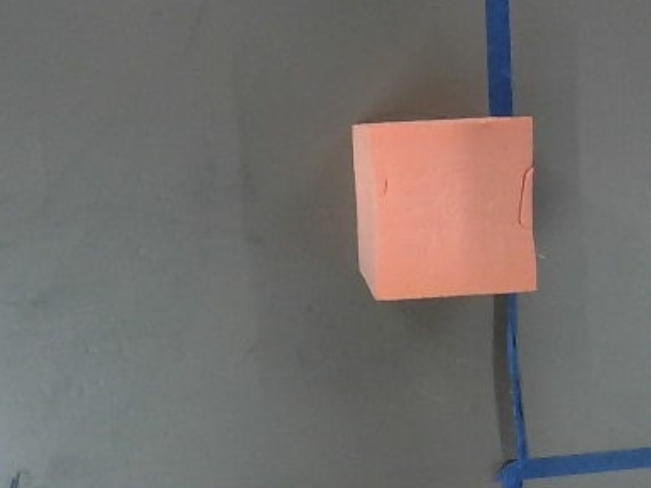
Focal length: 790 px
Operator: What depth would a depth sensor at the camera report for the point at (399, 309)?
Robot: About 340 mm
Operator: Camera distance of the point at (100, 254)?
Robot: About 330 mm
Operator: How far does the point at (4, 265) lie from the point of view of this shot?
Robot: About 329 mm
